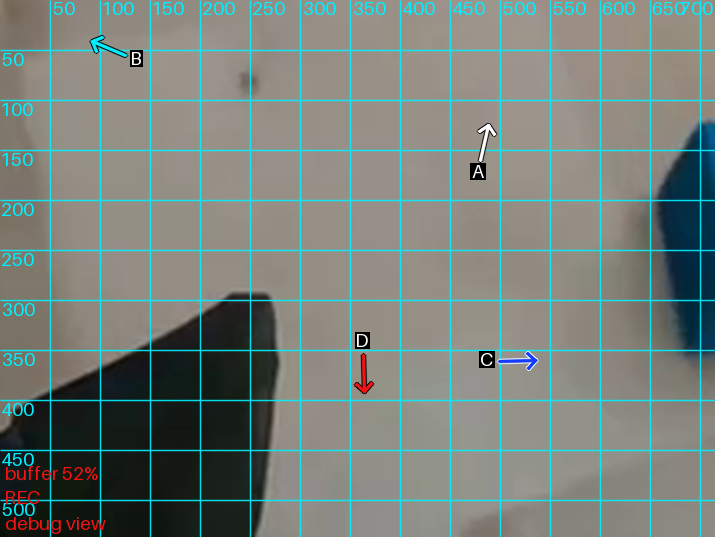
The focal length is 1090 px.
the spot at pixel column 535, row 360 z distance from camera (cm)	17
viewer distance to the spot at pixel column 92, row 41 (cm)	20
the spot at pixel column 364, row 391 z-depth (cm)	17
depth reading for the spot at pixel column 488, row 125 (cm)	19
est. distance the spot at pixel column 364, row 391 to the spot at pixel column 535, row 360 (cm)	3
